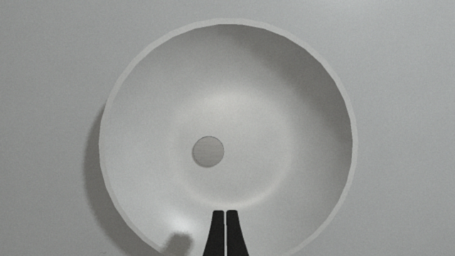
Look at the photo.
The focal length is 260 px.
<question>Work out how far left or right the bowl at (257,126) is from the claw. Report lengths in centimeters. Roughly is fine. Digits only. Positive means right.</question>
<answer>2</answer>
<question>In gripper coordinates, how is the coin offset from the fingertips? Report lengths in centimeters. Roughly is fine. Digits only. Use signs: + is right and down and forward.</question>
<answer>(-1, -2, 4)</answer>
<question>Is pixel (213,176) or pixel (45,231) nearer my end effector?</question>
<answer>pixel (213,176)</answer>
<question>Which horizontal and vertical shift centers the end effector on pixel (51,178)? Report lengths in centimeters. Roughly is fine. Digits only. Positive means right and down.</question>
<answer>(-11, 0)</answer>
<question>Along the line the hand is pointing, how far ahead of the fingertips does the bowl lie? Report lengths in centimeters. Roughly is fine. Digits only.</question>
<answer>5</answer>
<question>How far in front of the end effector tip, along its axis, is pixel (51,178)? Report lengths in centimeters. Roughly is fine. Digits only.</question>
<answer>5</answer>
